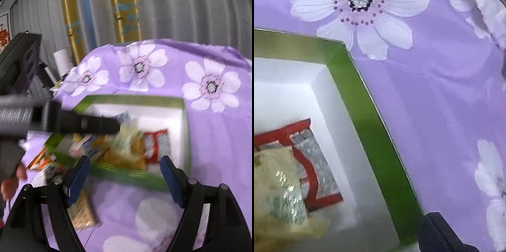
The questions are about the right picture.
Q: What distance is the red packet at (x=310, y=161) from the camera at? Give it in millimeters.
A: 245 mm.
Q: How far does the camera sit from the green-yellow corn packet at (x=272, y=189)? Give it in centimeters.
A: 15.6 cm.
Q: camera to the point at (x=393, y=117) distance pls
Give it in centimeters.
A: 38.5 cm.
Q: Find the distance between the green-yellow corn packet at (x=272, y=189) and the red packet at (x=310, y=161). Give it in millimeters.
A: 89 mm.
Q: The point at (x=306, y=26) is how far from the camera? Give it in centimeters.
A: 39.5 cm.
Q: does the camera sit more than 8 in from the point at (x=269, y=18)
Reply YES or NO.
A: YES.
